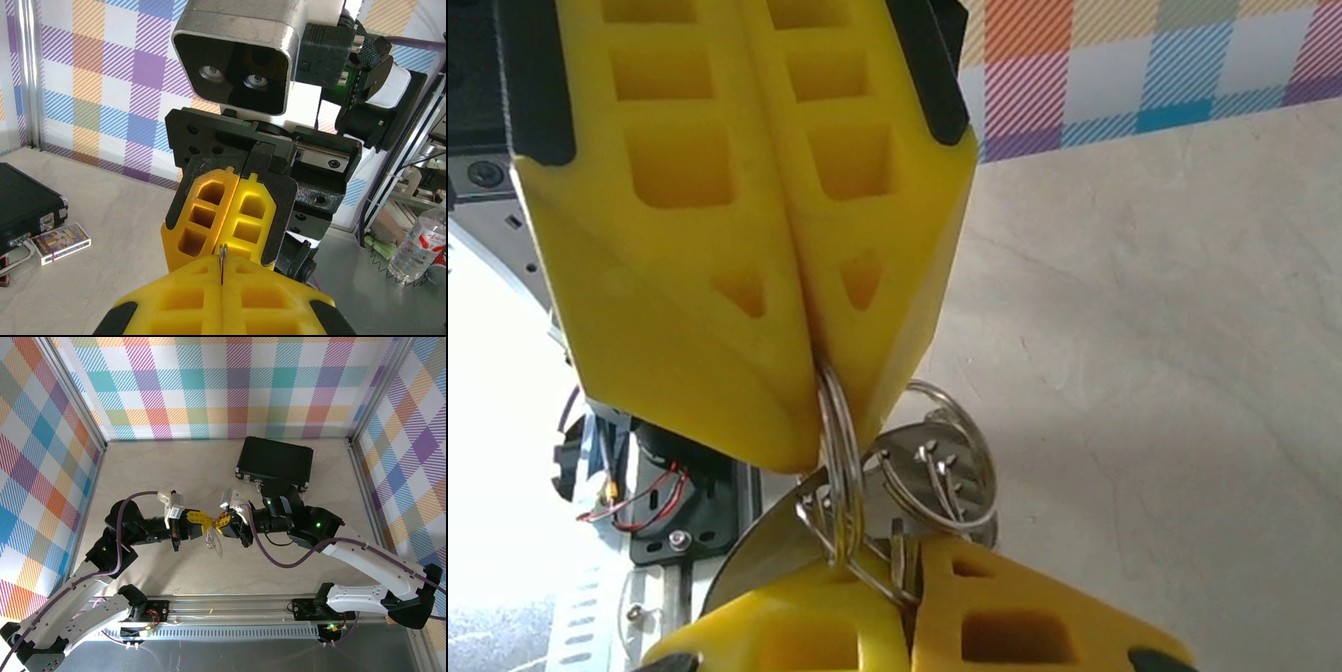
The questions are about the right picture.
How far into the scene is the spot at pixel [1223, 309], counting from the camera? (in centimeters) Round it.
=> Measured from the camera, the spot at pixel [1223, 309] is 53 cm away.
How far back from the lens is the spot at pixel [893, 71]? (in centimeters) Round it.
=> The distance between the lens and the spot at pixel [893, 71] is 8 cm.
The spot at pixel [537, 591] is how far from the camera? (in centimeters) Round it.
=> The range from the camera to the spot at pixel [537, 591] is 45 cm.
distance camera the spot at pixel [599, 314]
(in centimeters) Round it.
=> Seen from the camera, the spot at pixel [599, 314] lies at a depth of 7 cm.
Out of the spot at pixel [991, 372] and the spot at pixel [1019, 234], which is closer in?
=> Between the spot at pixel [1019, 234] and the spot at pixel [991, 372], the nearer to the camera turns out to be the spot at pixel [991, 372].
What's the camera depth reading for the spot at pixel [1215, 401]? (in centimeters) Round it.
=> From the viewpoint of this photo, the spot at pixel [1215, 401] is 48 cm away.
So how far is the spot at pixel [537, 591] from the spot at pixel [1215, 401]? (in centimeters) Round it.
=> Straight-line distance, the spot at pixel [537, 591] to the spot at pixel [1215, 401]: 48 cm.
